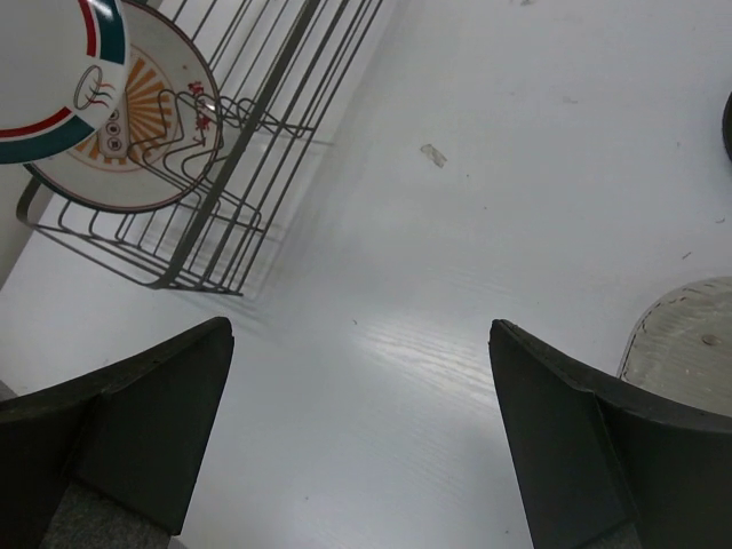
- The surface at (x=148, y=406) — depth?
- The depth is 3.8 inches.
- how far between the surface at (x=388, y=78) and the surface at (x=65, y=307)
- Best guess: 18.1 inches.
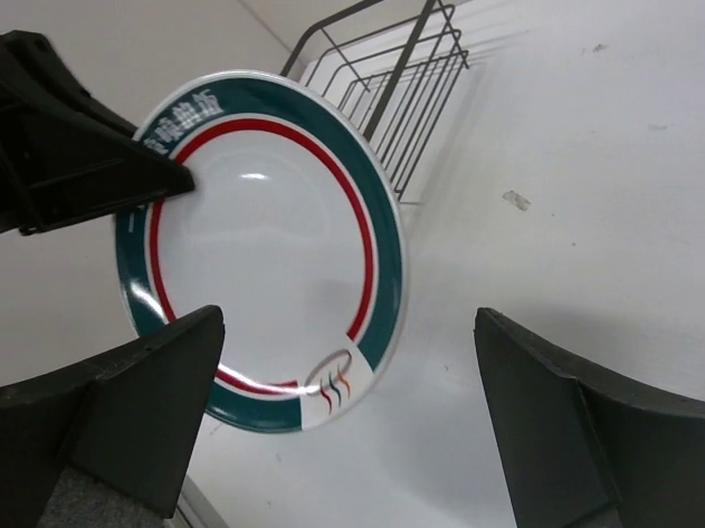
- The surface at (x=589, y=179) — depth?
- The depth is 13.6 inches.
- how far between the surface at (x=634, y=85) and the surface at (x=354, y=439)
- Best guess: 15.1 inches.
